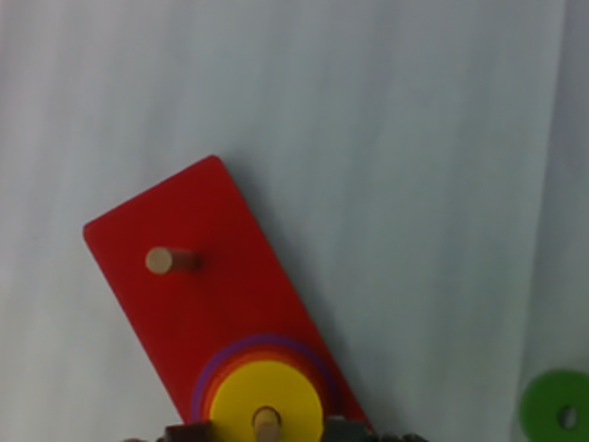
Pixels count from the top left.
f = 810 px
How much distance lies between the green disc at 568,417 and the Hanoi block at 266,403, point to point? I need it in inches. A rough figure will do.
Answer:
Roughly 5 inches
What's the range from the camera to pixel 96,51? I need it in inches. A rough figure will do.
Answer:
Roughly 12 inches
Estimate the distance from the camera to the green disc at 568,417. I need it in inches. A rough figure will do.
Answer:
Roughly 12 inches
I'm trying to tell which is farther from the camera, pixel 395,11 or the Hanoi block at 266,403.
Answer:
Pixel 395,11
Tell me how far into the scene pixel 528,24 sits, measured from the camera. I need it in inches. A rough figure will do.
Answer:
Roughly 12 inches
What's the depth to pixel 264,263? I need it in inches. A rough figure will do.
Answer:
Roughly 12 inches
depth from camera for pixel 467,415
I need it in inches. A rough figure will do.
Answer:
Roughly 12 inches
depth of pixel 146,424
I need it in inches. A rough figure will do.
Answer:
Roughly 12 inches
